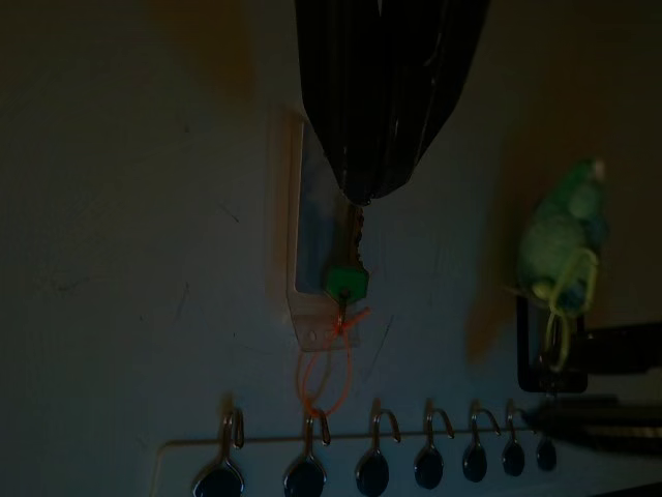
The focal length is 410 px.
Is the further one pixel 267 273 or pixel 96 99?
pixel 267 273

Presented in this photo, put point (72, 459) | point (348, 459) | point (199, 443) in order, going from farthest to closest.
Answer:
1. point (348, 459)
2. point (199, 443)
3. point (72, 459)

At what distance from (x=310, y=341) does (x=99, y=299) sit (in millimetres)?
87

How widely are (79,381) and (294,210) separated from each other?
4.01 inches

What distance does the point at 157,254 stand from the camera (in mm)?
152

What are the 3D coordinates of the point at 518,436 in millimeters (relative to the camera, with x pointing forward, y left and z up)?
(259, -118, -117)

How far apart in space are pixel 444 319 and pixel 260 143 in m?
0.14

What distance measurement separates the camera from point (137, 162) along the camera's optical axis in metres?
0.15

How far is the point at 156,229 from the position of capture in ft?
0.50

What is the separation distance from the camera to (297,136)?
0.602 ft

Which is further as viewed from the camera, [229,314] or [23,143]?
[229,314]

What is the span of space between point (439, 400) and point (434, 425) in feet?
0.04

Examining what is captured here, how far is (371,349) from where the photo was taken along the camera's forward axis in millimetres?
209

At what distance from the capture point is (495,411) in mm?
252

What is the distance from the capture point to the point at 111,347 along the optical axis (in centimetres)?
14.3

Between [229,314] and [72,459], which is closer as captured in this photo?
[72,459]

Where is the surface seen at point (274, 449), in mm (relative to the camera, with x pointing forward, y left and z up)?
(173, 24, -83)

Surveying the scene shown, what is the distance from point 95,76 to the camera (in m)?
0.14

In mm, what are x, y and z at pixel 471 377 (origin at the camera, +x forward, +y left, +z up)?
(245, -83, -75)

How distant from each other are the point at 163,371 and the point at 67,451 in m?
0.04

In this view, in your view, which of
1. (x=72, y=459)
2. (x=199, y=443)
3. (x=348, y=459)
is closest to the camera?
(x=72, y=459)

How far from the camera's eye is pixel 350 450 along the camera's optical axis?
19.5cm

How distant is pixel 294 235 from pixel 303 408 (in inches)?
3.06
